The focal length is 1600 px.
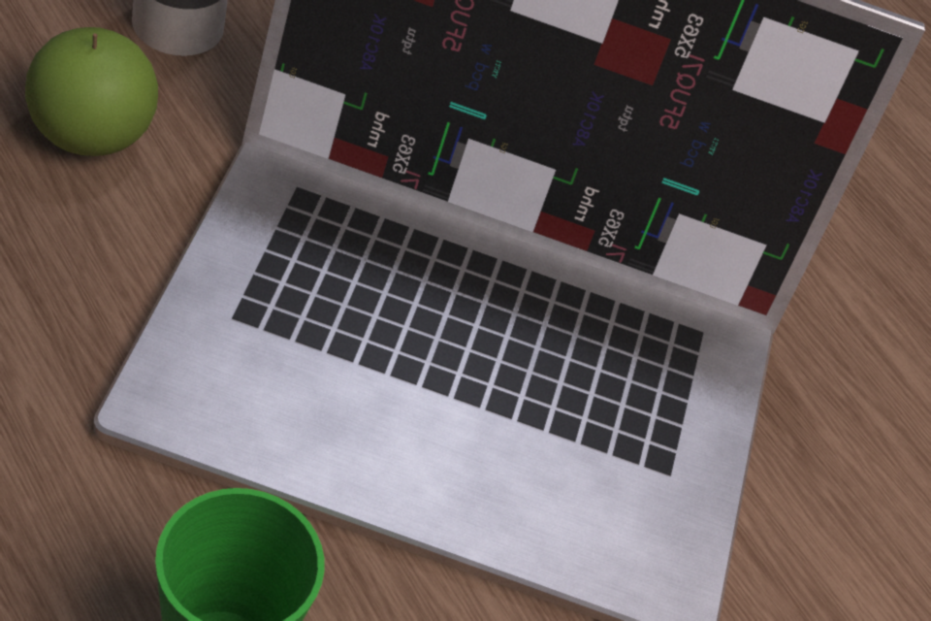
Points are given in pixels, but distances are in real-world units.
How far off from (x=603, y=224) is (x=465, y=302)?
0.099 meters

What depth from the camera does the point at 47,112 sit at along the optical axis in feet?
3.044

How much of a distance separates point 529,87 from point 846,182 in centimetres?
19.1

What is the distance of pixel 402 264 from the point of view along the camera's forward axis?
956 mm

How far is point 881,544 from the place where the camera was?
920mm

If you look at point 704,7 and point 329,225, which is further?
point 329,225

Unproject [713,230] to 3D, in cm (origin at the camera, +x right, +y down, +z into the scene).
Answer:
(14.8, -4.8, 95.8)

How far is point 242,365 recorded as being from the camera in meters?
0.887

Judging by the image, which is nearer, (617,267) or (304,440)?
(304,440)

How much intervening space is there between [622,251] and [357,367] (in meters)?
0.187

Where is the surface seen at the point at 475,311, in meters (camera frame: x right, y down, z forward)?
(0.006, 0.001, 0.945)

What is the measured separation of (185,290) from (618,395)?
0.255 meters

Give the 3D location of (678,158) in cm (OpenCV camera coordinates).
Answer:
(12.4, -8.9, 93.8)

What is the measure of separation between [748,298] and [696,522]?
16.1cm

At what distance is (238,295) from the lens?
0.916 m

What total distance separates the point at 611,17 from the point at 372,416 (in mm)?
260

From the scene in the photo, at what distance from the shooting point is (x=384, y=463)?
2.845 feet

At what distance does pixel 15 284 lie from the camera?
902 mm

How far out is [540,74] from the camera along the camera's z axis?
92.6 centimetres

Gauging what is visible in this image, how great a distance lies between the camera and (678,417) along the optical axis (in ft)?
3.047

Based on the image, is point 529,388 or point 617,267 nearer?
point 529,388
